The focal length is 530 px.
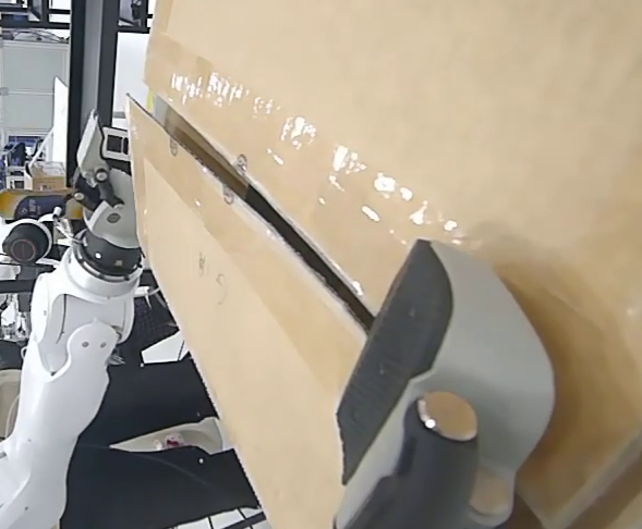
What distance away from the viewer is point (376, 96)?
13.6 cm

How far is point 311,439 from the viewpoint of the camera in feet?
0.56

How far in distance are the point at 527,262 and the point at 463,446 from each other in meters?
0.04

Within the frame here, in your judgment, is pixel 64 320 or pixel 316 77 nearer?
pixel 316 77

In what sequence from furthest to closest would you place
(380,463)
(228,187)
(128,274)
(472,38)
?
(128,274)
(228,187)
(472,38)
(380,463)

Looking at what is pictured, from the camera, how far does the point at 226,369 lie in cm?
22.3

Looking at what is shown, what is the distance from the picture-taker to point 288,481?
184 mm

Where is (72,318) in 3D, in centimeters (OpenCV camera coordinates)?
(-24.2, 6.1, 48.6)

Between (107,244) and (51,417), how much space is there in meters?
0.22

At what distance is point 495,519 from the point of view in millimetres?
85

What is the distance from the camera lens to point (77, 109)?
1001 millimetres

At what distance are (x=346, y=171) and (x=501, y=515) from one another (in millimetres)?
86

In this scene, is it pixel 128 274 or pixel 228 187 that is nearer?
pixel 228 187

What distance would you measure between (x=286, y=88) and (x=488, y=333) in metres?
0.11

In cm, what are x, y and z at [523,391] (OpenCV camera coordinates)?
(2.8, 1.8, 8.7)

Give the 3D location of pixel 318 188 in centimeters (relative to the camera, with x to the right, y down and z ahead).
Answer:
(-0.1, -2.0, 15.5)

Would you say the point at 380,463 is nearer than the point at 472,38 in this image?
Yes

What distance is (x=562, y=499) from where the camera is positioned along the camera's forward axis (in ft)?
0.33

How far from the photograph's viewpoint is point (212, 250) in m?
0.22

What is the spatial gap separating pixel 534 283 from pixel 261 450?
0.430 ft

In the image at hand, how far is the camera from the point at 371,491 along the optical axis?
0.263 ft

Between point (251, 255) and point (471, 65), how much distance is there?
0.338 ft

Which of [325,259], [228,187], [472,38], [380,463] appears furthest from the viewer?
[228,187]
